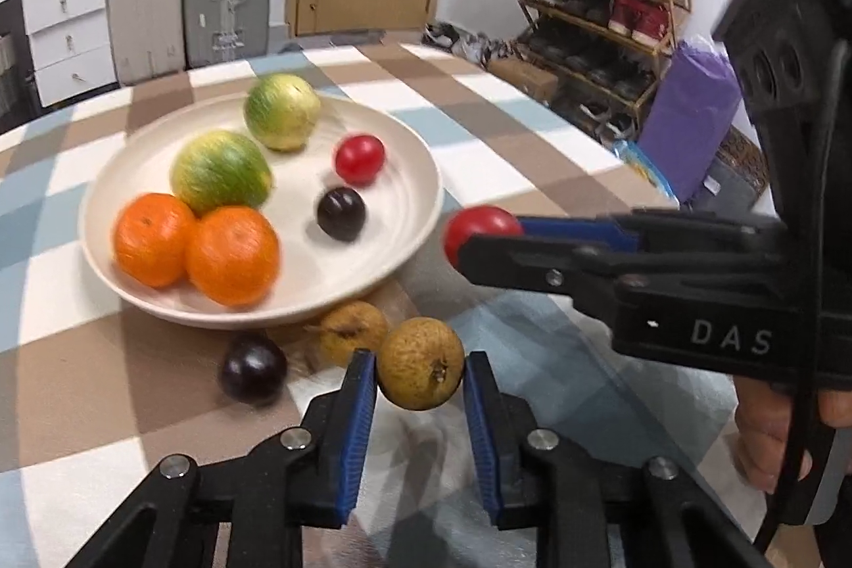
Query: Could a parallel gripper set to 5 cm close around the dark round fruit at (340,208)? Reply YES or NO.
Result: YES
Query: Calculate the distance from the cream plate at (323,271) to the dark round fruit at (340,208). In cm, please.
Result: 3.0
